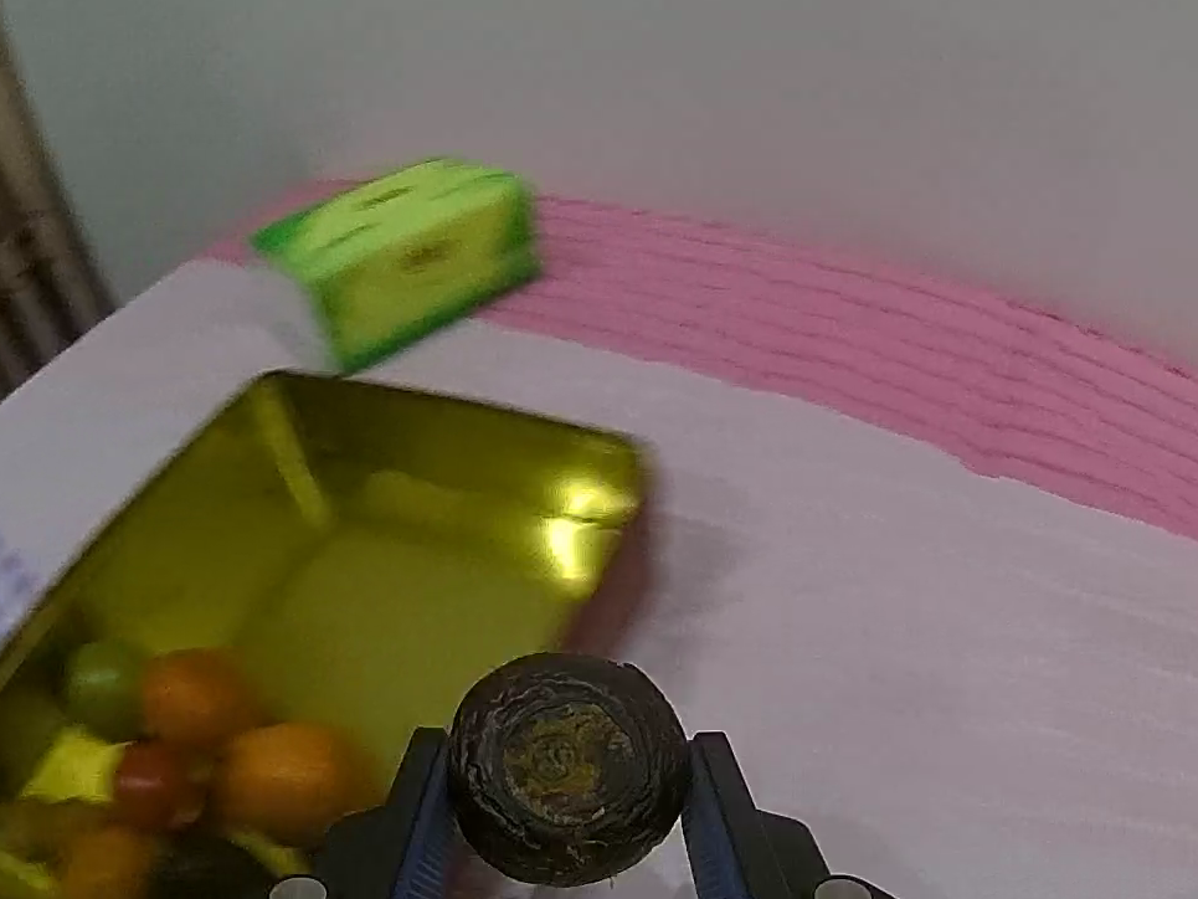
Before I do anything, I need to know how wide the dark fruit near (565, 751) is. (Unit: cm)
3.6 centimeters
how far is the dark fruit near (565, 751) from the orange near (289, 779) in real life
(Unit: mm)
108 millimeters
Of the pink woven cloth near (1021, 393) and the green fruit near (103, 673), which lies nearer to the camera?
the green fruit
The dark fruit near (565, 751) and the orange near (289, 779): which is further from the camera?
the orange
